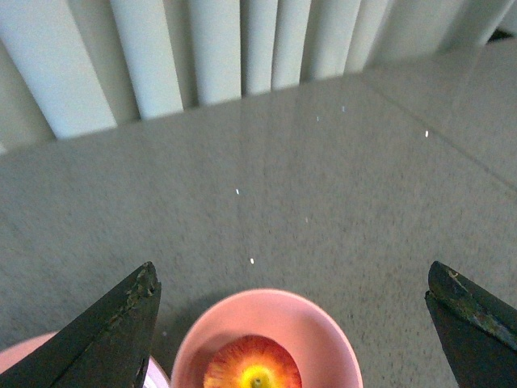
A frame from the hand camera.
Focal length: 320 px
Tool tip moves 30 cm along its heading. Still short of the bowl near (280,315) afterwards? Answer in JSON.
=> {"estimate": false}
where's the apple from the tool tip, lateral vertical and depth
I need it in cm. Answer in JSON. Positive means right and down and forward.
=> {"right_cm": -1.3, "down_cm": 13.9, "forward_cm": 5.8}
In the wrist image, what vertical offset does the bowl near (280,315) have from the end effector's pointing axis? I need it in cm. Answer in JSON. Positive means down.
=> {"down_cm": 15.6}
